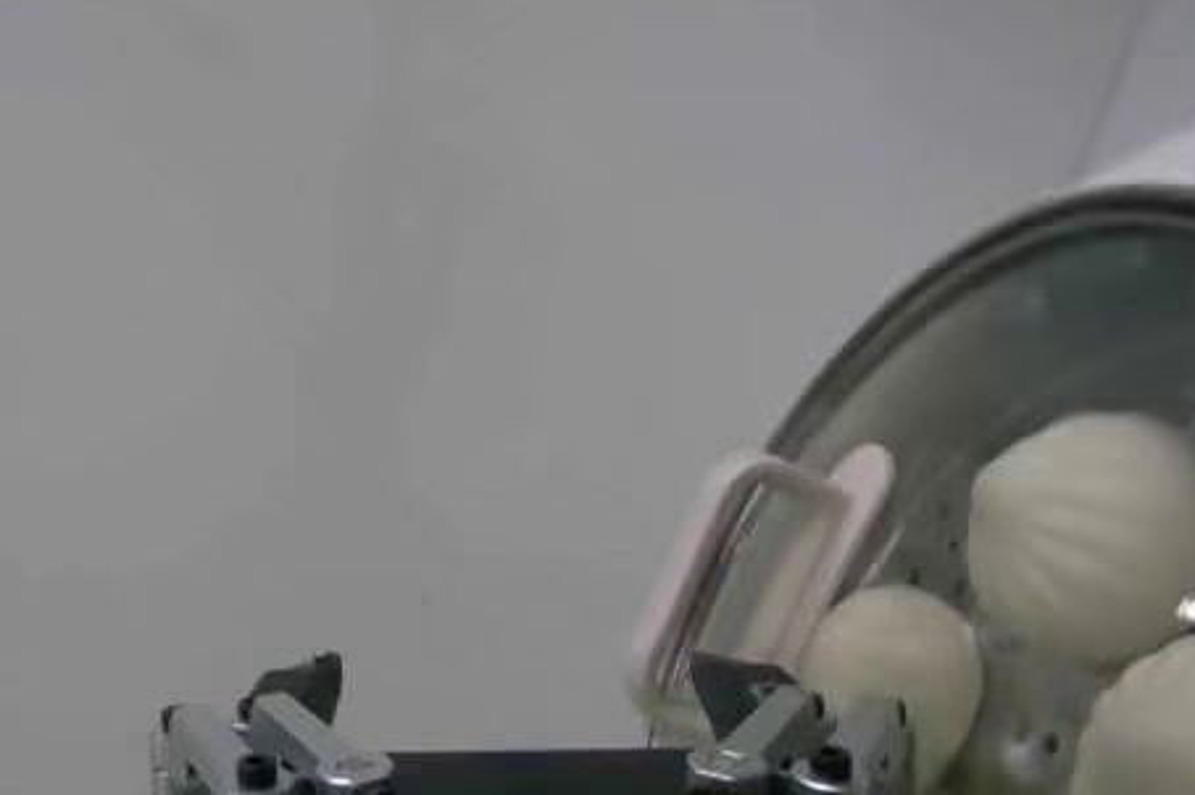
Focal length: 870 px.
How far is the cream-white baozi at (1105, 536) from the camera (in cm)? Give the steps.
True span ≈ 7.4 cm
Opposite edges: (1105, 414), (1105, 662)
Apparent span = 662 - 414 = 248 px
Distance from the camera = focal length · true span / apparent span = 870 · 7.4 / 248 = 26.0 cm
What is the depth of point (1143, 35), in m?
0.611
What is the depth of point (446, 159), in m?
0.574
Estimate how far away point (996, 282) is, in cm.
29.2
